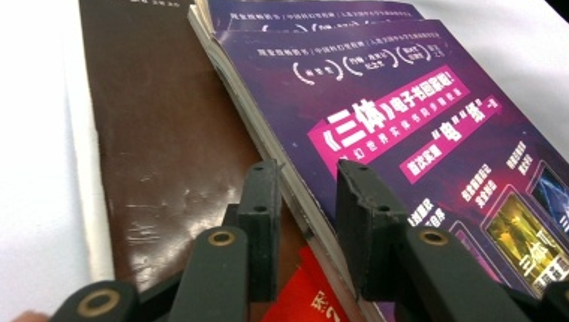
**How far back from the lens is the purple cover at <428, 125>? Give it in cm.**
Around 16.8 centimeters

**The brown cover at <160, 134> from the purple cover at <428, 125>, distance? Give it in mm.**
Around 130 millimeters

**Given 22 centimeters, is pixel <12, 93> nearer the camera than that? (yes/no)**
Yes

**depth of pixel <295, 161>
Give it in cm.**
Around 10.3 centimeters

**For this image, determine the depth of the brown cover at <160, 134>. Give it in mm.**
Around 130 millimeters

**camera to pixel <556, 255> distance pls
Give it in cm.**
Around 14.5 centimeters

